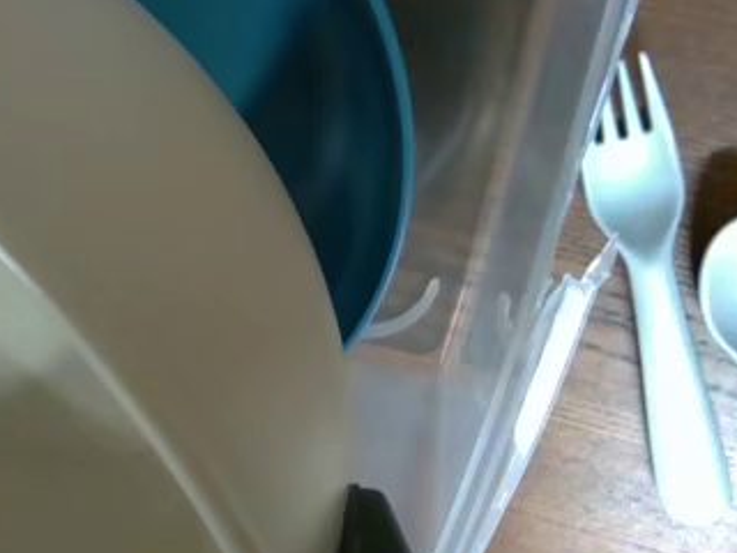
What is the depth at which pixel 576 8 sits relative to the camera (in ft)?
0.660

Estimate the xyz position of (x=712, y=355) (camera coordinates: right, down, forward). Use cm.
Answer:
(10.5, 2.4, 24.1)

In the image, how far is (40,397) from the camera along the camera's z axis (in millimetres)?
146

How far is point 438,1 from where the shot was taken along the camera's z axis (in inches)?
8.15

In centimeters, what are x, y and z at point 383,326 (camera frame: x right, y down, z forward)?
(0.4, 1.7, 25.6)

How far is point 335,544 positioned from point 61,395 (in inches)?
3.45

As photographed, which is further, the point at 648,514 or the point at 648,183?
the point at 648,514

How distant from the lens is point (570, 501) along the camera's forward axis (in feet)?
0.907

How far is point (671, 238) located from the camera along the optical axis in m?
0.218

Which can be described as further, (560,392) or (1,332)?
(560,392)

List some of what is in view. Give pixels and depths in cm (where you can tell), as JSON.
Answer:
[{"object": "fork", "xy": [652, 309], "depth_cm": 23.0}, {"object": "blue bowl", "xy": [307, 56]}]

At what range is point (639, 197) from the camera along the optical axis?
0.705ft

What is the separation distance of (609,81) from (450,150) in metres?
0.047

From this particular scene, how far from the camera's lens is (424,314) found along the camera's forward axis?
252mm

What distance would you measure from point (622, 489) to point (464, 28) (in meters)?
0.167

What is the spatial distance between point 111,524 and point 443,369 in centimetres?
14.2

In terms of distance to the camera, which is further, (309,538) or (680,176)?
(680,176)

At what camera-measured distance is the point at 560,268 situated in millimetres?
237
